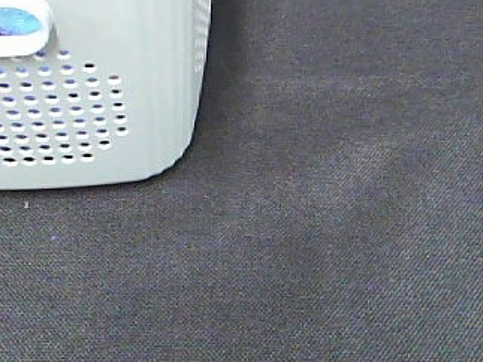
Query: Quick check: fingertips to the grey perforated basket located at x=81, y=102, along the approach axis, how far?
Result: 23.6cm
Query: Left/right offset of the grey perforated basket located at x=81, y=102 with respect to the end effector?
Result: left by 6.0cm
